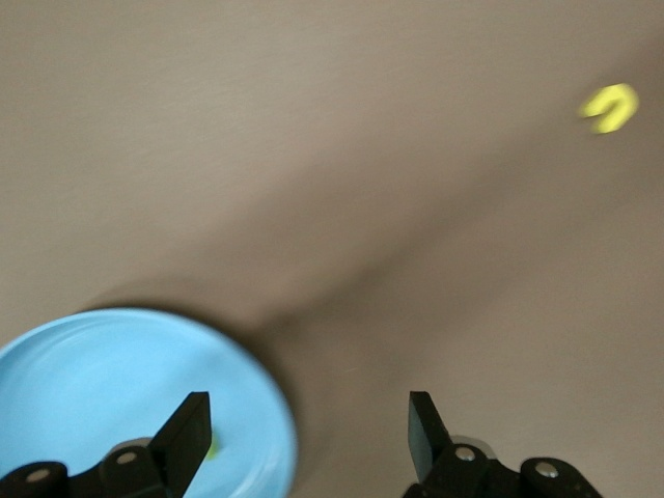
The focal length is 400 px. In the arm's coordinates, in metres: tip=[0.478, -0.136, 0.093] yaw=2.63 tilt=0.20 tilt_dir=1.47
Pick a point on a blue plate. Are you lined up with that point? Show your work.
Blue plate: pixel (93, 381)
Spot straight below the gripper: (306, 308)
Offset right in the image ≈ -0.137 m
Offset up in the image ≈ -0.040 m
Image right, in the arm's axes = (cos(yaw), sin(yaw)) = (cos(2.63), sin(2.63)) = (-0.872, 0.490)
Image up, in the arm's axes = (-sin(yaw), cos(yaw)) = (-0.490, -0.872)
Move = offset right · image right + offset up · image up = -0.137 · (-0.872, 0.490) + (-0.040) · (-0.490, -0.872) = (0.139, -0.032) m
Goal = tip + move = (0.478, -0.136) + (0.139, -0.032) = (0.617, -0.168) m
Length of the move = √(0.139² + (-0.032)²) = 0.143 m
Lined up (within 0.02 m)? 0.143 ≥ 0.02, so no
